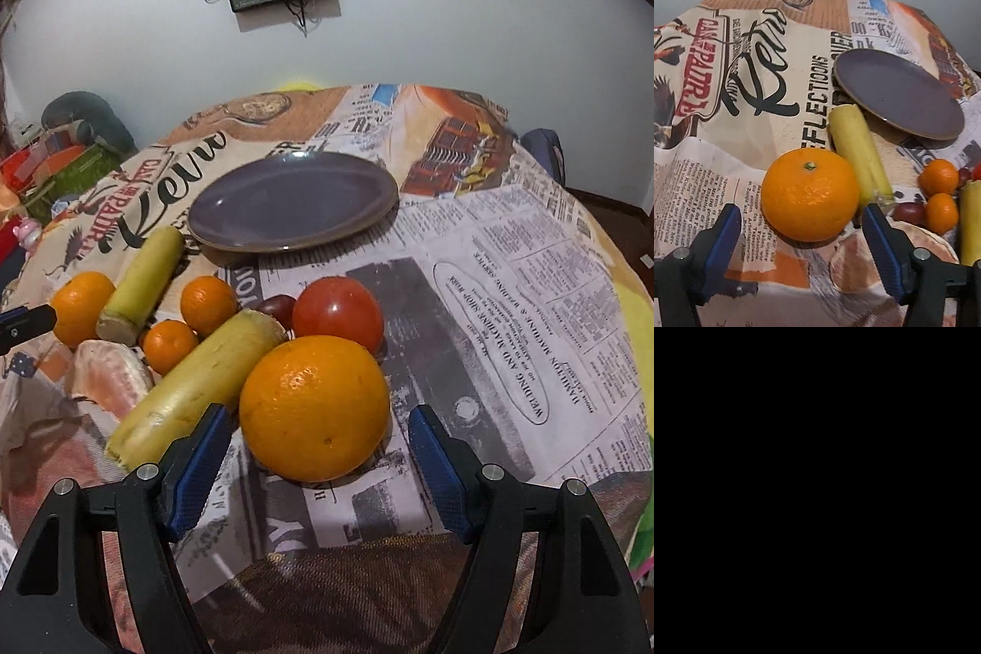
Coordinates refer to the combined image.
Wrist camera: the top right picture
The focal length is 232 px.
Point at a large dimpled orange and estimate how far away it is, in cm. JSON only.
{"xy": [809, 193], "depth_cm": 13.4}
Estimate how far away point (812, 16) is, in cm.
43.2
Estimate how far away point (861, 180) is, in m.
0.167
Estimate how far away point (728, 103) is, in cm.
21.9
